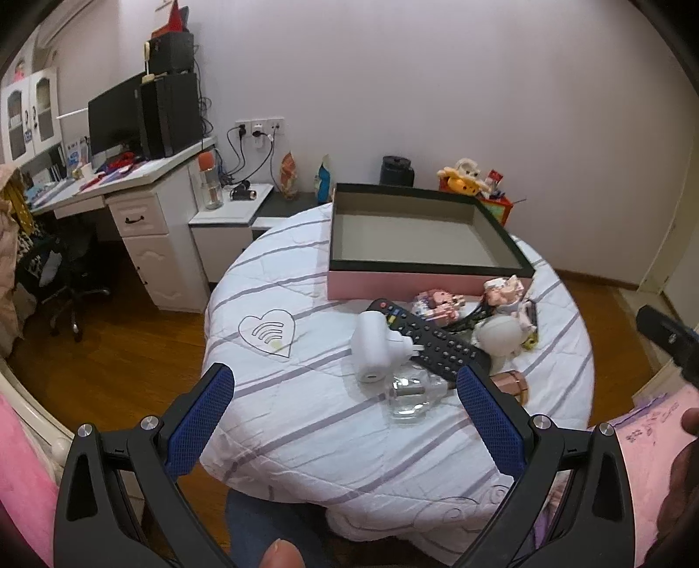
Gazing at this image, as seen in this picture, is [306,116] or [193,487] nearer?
[193,487]

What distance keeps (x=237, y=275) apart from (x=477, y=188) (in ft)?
3.379

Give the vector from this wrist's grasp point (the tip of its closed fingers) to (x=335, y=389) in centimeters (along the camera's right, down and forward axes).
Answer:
(-0.6, 6.1, 10.9)

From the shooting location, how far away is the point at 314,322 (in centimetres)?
29.9

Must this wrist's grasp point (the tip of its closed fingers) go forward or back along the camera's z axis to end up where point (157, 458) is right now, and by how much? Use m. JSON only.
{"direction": "back", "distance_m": 0.083}

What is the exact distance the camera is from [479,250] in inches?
16.59

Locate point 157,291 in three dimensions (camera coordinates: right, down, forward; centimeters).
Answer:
(-91.2, 1.9, 110.0)

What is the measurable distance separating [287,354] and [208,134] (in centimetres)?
133.4

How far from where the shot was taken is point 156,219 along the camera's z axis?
822 millimetres

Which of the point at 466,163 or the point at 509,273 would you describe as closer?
the point at 509,273

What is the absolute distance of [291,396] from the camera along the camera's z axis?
0.232 m

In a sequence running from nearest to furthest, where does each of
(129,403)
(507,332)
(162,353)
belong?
(507,332)
(129,403)
(162,353)

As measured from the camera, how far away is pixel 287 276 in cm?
35.3

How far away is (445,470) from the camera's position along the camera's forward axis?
17.8 centimetres

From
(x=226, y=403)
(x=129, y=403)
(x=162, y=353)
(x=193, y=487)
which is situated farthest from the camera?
(x=162, y=353)

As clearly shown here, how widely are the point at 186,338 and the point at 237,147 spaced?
3.149ft

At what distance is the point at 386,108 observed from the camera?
1009 millimetres

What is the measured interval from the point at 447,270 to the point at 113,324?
5.376ft

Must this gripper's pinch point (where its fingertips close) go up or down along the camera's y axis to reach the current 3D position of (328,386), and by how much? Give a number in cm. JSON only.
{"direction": "down", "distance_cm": 5.8}

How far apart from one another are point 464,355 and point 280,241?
308 millimetres

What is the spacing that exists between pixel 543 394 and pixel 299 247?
38.7cm

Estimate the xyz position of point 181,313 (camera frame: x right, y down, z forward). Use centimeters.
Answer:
(-83.0, 13.0, 120.5)

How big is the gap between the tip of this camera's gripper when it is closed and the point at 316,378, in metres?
0.130

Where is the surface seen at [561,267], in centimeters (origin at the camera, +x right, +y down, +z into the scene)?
(162.7, -15.2, 151.1)

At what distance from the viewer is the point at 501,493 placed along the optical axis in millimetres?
155

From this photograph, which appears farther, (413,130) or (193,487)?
(413,130)

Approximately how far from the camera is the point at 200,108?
3.218 ft
